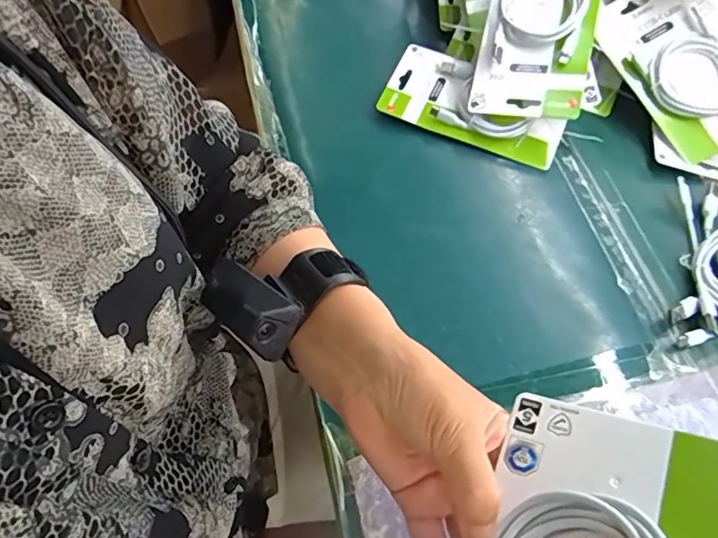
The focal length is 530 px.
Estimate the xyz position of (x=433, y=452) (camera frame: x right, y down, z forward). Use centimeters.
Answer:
(3.3, 8.5, 24.0)

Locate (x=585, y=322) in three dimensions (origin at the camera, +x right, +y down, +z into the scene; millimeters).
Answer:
(187, 46, 456)

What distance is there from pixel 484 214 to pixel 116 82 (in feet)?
1.139

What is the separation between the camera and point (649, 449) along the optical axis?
0.242 m

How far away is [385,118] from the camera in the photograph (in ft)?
1.855

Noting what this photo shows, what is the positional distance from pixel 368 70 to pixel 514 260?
27.5cm

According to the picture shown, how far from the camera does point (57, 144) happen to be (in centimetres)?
19.8

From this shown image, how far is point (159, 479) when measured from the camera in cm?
27.4

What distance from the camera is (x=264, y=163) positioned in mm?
355

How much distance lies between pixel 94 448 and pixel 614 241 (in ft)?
1.469

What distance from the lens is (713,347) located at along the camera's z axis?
443 mm

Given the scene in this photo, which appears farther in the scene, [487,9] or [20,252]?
[487,9]

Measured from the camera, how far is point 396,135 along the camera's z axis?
0.556m

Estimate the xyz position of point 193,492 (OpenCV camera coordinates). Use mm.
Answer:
(-96, 129, 291)

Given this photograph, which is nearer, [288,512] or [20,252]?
[20,252]

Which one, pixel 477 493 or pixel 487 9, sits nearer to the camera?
pixel 477 493

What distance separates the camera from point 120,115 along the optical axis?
0.858 feet

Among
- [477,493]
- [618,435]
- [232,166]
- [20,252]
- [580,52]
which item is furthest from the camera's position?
[580,52]

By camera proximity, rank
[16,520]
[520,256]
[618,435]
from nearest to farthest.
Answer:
[16,520] < [618,435] < [520,256]

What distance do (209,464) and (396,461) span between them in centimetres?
12.6

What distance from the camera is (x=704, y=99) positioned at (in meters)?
0.537

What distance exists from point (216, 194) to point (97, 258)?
0.485 ft
